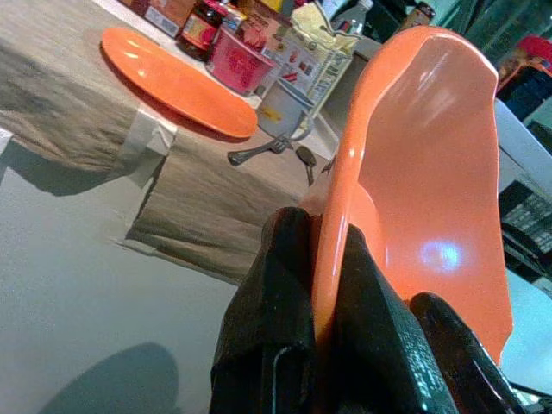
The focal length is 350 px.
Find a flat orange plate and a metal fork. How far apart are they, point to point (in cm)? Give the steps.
Flat orange plate: pixel (177, 81), depth ≈ 47.9 cm
Metal fork: pixel (258, 152), depth ≈ 47.9 cm
Gap in the image plane ≈ 14.8 cm
Depth gap = 47.9 - 47.9 = 0.0 cm
Straight-line distance = √(gap in the image plane² + depth gap²) = √(14.8² + 0.0²) = 14.8 cm
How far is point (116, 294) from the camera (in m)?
0.528
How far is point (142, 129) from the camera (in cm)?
37.2
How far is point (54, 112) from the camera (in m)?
0.341
